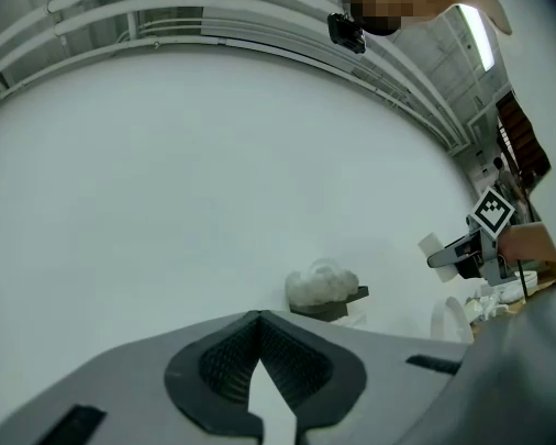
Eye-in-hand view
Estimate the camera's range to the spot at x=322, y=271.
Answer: Approximately 30.4 cm
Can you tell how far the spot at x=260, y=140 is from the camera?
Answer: Approximately 48.5 cm
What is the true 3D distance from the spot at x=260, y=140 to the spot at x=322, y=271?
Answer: Approximately 41.5 cm
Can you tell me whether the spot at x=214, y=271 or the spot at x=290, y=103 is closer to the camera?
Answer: The spot at x=214, y=271
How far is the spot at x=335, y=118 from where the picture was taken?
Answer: Approximately 72.2 cm
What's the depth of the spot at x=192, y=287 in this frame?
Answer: Approximately 28.5 cm
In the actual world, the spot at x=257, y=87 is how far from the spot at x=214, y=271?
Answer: Approximately 77.1 cm
